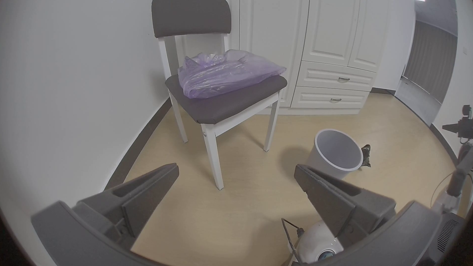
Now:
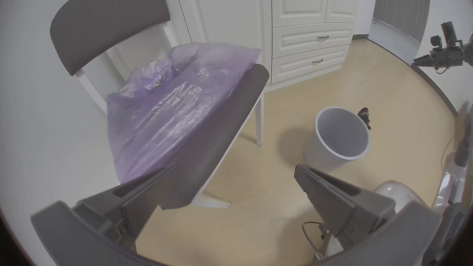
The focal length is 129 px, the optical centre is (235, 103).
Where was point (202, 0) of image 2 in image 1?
[255, 26]
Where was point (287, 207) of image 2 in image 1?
[272, 208]
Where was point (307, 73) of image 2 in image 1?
[324, 108]
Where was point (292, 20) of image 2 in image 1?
[318, 58]
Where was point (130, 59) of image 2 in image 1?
[190, 50]
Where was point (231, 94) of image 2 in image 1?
[259, 82]
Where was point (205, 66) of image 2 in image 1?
[249, 62]
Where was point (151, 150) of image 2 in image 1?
[211, 82]
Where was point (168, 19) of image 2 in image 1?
[229, 32]
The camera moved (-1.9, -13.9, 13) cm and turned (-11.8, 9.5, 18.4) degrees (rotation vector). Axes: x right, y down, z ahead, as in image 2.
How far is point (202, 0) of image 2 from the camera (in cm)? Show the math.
In image 1: (255, 26)
Lens distortion: too large to triangulate
Depth by eye ≈ 42.3 cm
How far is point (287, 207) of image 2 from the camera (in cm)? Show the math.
In image 1: (272, 208)
Lens distortion: too large to triangulate
Depth by eye ≈ 41.7 cm
